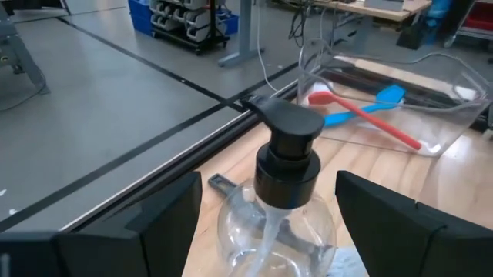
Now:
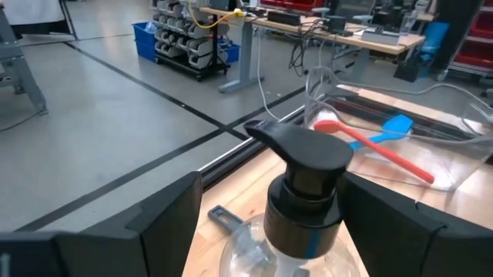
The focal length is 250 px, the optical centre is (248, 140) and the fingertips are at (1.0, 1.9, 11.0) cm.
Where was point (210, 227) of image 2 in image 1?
[210, 193]
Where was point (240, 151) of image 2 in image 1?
[238, 123]
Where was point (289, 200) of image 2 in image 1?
[274, 162]
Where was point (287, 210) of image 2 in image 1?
[273, 170]
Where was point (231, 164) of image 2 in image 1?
[230, 135]
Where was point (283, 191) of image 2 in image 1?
[268, 155]
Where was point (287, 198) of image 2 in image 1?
[272, 160]
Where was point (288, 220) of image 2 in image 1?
[273, 178]
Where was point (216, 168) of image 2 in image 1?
[215, 140]
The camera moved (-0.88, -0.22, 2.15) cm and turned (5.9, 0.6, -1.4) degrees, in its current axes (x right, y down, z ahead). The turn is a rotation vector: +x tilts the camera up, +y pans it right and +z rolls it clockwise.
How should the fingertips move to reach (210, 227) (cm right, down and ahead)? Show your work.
Match in image 1: (210, 193)
Lens distortion: small
With the camera's turn undone = (210, 193) rotated by (-5.9, -0.6, 1.4) degrees = (205, 220)
Shift in y = 220 - 227 = -7 px, too small to triangulate
Depth ≈ 27.7 cm
Right of the camera = (x - centre x) * depth / focal length = (210 - 248) * 27.7 / 250 = -4.2 cm
Down from the camera = (y - centre y) * depth / focal length = (227 - 140) * 27.7 / 250 = 9.6 cm
From the fingertips = (right, down, depth) - fingertips = (-4.2, 9.6, 27.7) - (1.0, 1.9, 11.0) = (-5.2, 7.7, 16.7) cm
Between the fingers? no
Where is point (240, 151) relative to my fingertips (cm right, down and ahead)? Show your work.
Match in image 1: (238, 123)
Lens distortion: small
With the camera's turn undone = (238, 123) rotated by (-5.9, -0.6, 1.4) degrees = (235, 148)
Shift in x = 235 - 240 = -5 px, too small to triangulate
Depth ≈ 37.7 cm
Right of the camera = (x - centre x) * depth / focal length = (240 - 248) * 37.7 / 250 = -1.2 cm
Down from the camera = (y - centre y) * depth / focal length = (151 - 140) * 37.7 / 250 = 1.7 cm
From the fingertips = (right, down, depth) - fingertips = (-1.2, 1.7, 37.7) - (1.0, 1.9, 11.0) = (-2.2, -0.2, 26.7) cm
Between the fingers? no
